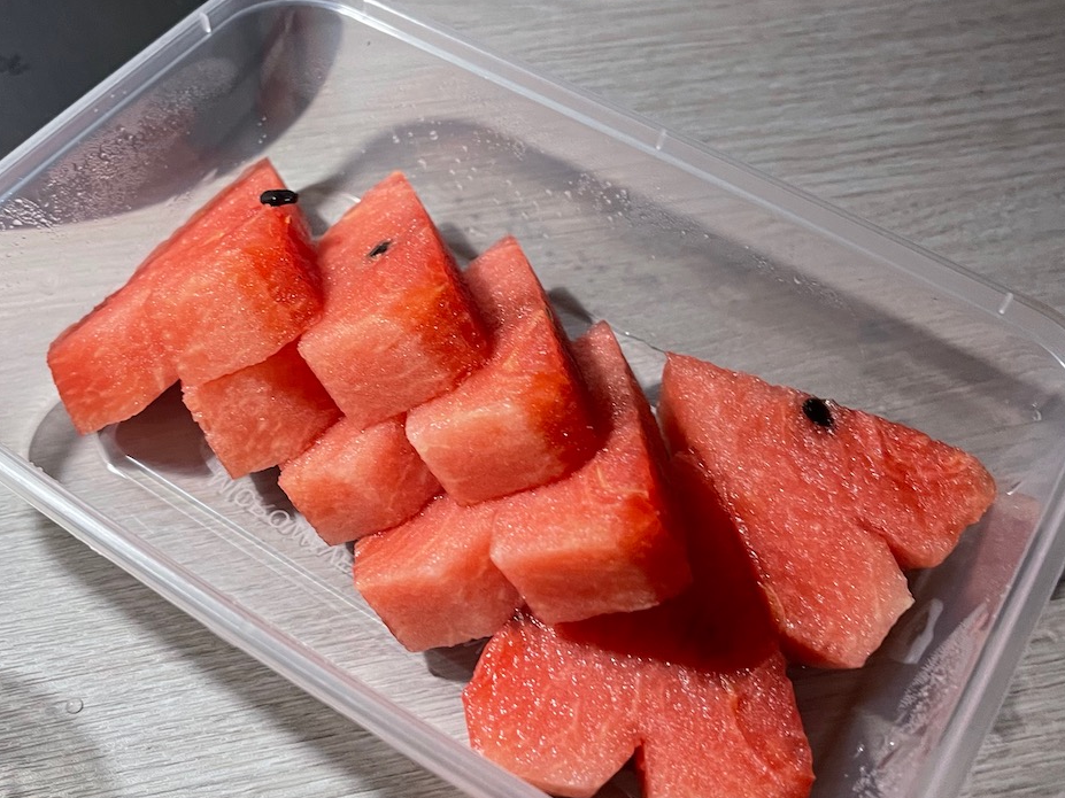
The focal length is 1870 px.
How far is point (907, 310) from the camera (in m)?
0.305
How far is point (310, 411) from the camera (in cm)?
28.9
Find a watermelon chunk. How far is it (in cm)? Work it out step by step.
Pixel: (643, 714)
Endpoints: (475, 676), (809, 756)
Apparent span = √((809 - 475)² + (756 - 676)²) = 343 px
True span ≈ 4.7 cm
Depth = focal length · true span / apparent span = 1870 · 4.7 / 343 = 25.6 cm
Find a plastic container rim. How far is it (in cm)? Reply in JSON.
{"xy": [386, 714], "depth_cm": 24.8}
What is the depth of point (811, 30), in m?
0.381
